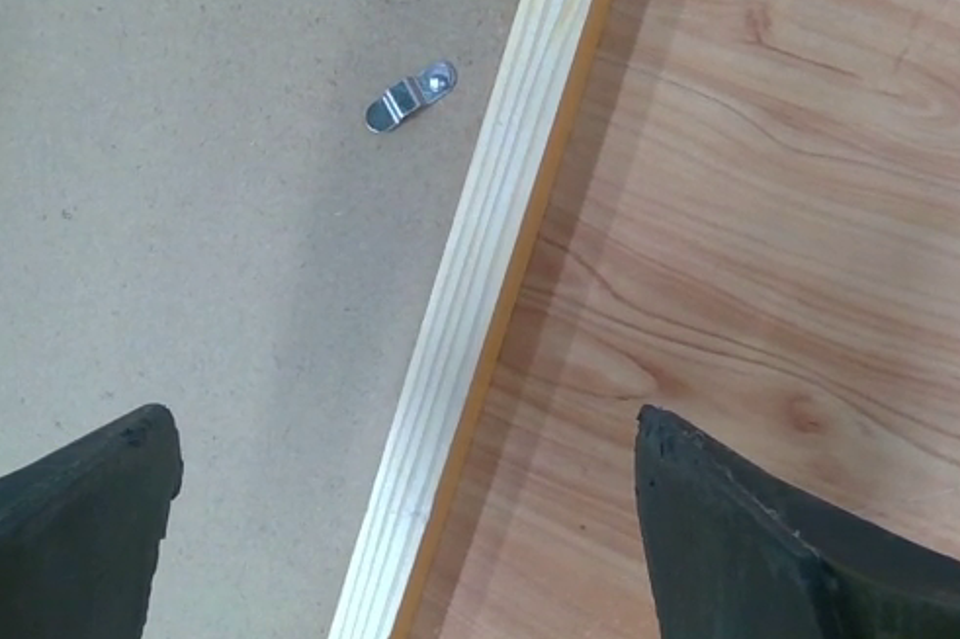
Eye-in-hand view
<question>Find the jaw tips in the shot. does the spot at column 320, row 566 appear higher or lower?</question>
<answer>Lower.</answer>
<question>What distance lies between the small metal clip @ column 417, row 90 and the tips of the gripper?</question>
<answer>8.2 cm.</answer>
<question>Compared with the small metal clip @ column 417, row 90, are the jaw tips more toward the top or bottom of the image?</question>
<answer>Bottom.</answer>
